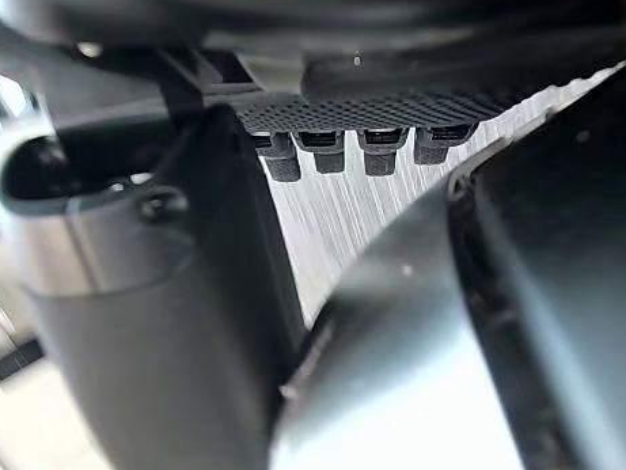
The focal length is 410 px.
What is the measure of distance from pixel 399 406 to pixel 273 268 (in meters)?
0.03

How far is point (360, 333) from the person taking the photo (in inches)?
2.44

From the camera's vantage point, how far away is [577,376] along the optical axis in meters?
0.04

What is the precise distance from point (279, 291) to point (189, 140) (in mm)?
26

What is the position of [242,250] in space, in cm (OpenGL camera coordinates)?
(-1.0, -0.2, -5.7)

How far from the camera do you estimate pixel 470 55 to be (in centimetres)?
5.4

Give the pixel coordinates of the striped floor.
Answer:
[356, 224]

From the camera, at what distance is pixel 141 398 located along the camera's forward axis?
0.05 m

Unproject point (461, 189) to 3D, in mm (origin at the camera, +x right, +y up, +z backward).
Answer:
(23, 7, -61)

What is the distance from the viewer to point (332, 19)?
47 mm

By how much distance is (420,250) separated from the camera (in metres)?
0.06

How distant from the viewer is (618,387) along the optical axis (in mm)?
36

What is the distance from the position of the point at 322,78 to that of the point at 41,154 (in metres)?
0.04

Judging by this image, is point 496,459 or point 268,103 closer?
point 496,459

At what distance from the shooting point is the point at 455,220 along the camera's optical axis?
59mm

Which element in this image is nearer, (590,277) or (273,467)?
(590,277)

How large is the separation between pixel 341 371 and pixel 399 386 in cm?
1.1
